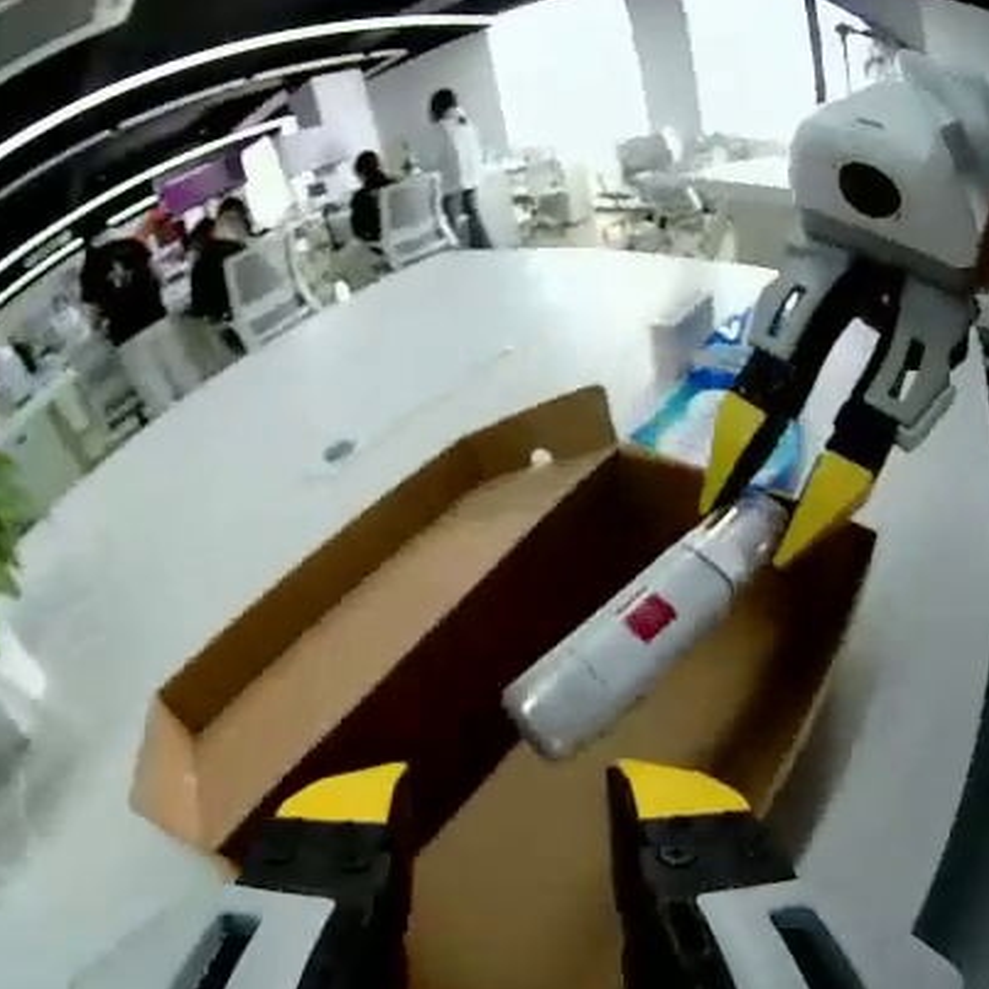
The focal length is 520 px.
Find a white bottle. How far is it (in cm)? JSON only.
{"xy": [604, 666], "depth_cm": 15.6}
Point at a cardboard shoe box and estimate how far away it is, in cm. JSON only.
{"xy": [381, 654], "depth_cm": 23.5}
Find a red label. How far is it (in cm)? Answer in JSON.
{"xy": [654, 614], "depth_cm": 16.3}
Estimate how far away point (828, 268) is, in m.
0.160
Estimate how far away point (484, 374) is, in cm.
60.5
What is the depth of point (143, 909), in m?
0.209
